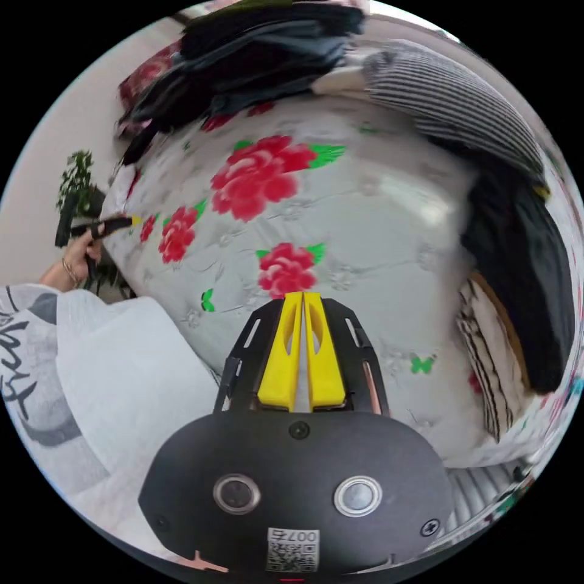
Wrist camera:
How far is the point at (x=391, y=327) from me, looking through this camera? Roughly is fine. ~0.16 meters.
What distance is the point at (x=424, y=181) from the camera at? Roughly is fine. ~0.16 meters.
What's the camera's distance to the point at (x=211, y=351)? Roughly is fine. ~0.22 meters.
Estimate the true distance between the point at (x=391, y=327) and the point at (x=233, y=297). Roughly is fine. ~0.19 meters.
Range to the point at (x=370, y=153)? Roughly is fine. ~0.18 meters.
